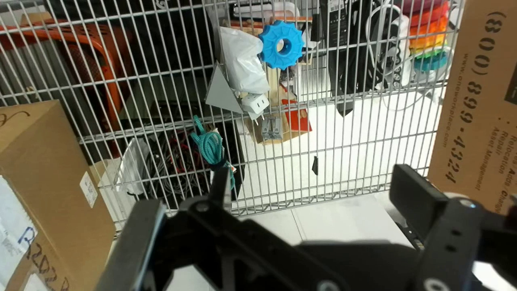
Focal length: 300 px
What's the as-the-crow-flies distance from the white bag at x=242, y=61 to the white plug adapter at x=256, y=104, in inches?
Close to 3.5 inches.
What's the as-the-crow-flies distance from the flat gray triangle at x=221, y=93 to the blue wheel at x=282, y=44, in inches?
Close to 5.5 inches.
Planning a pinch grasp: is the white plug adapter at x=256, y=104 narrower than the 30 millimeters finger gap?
No
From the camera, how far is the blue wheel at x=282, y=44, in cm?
The camera is 52.4 centimeters from the blue wheel at x=282, y=44.
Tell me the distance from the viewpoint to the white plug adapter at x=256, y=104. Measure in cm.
Close to 55.7 centimeters.
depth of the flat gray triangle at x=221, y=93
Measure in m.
Maybe 0.539 meters.
